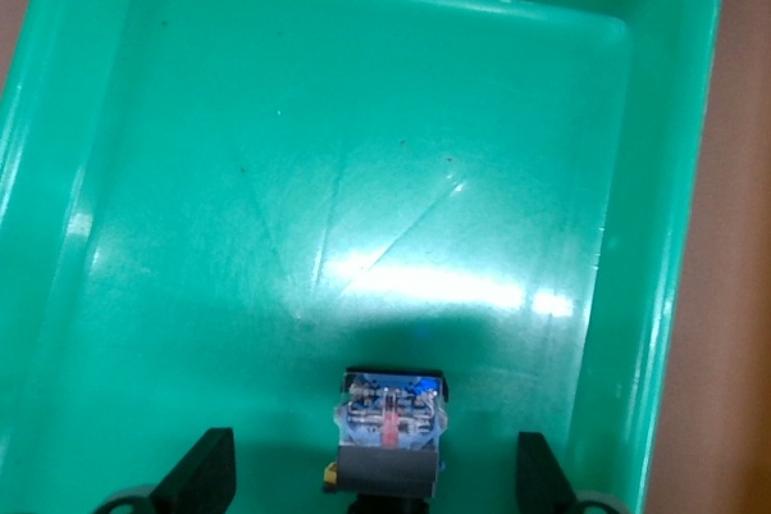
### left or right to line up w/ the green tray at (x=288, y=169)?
left

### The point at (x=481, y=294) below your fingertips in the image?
no

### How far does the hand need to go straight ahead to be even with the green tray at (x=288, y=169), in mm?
48 millimeters

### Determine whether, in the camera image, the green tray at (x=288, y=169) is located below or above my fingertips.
above

